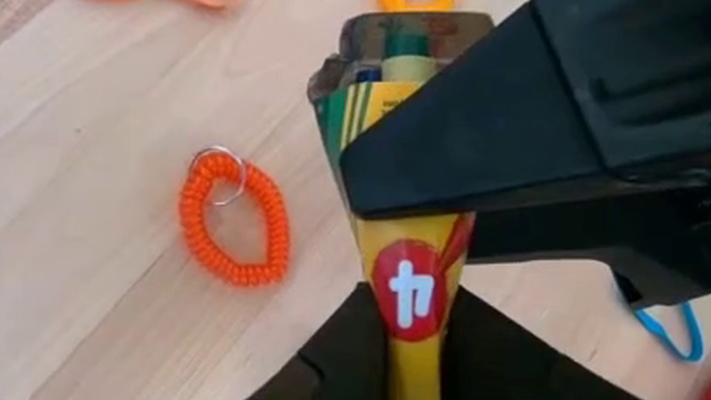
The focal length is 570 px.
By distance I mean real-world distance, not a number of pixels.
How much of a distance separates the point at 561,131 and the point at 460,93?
0.02m

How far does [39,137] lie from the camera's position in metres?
0.21

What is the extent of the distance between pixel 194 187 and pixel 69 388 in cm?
8.7

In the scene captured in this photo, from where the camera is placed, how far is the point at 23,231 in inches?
8.18

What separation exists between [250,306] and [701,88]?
0.638ft

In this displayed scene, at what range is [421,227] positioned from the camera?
8.6 centimetres

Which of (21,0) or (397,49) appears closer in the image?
(397,49)

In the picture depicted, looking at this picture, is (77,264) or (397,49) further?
(77,264)

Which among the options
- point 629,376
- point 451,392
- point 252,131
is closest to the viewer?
point 451,392

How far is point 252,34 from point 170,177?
71 mm

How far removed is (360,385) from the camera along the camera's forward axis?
66 mm

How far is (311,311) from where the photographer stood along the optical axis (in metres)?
0.25

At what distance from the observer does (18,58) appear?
212mm

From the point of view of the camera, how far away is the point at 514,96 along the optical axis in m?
0.08

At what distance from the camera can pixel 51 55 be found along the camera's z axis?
8.52 inches

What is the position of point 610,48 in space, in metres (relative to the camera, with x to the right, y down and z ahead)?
(0.036, -0.021, 0.079)

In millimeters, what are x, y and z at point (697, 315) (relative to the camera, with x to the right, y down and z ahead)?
(207, 70, 337)

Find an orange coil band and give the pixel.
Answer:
(234, 224)
